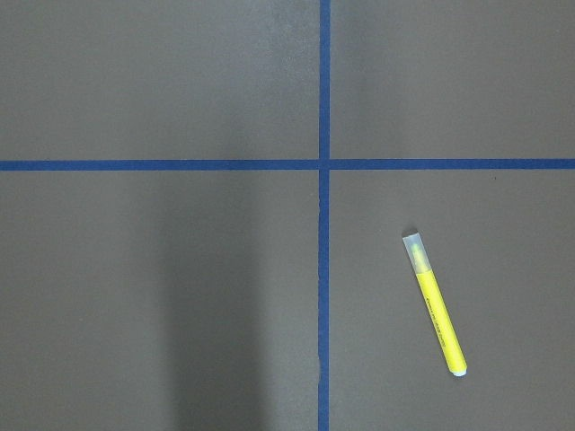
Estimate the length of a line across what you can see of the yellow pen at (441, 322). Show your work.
Actual size ≈ 13.3 cm
Opposite edges: (411, 235), (460, 375)
Size in the image = √((460 − 411)² + (375 − 235)²) = 148 px
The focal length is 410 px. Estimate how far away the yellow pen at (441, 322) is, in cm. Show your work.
Distance = focal length × actual size / size in the image = 410 × 13.3 / 148 = 36.8 cm
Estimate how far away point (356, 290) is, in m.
0.390
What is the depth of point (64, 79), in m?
0.407
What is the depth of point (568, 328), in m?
0.382
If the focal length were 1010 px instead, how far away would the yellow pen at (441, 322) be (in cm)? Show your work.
Distance = focal length × actual size / size in the image = 1010 × 13.3 / 148 = 90.8 cm
